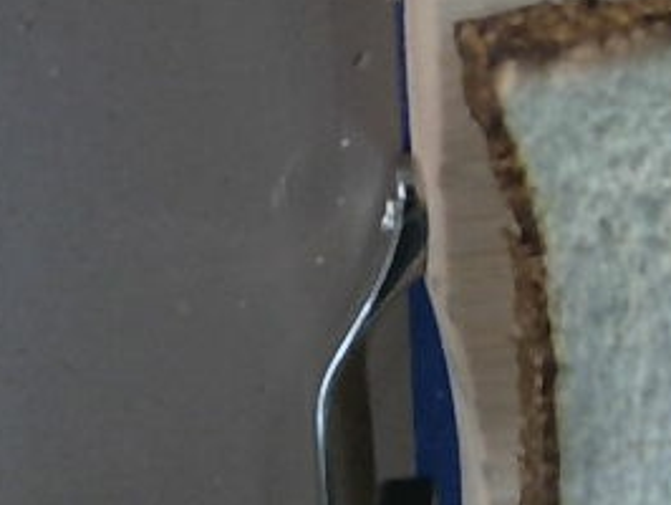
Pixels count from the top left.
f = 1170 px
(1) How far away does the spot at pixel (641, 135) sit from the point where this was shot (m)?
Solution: 0.147 m
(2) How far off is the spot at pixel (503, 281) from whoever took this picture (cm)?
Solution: 17.0 cm
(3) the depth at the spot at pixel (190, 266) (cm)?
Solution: 17.9 cm
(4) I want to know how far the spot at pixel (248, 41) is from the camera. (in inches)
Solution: 6.5 in
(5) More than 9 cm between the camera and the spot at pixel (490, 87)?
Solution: yes
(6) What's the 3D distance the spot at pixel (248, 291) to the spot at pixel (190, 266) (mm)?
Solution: 10 mm
